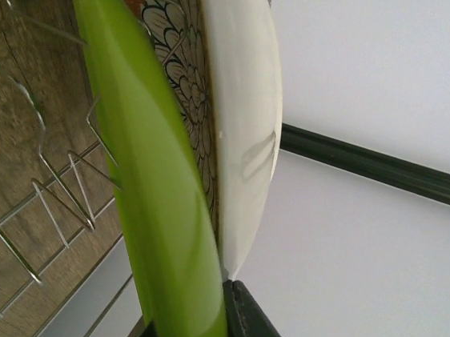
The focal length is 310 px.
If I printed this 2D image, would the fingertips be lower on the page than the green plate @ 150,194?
Yes.
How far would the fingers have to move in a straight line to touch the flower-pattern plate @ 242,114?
About 55 millimetres.
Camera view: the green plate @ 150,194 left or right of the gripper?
Pretty sure it's left.
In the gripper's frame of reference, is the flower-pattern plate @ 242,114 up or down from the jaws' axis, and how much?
Move 54 millimetres up.
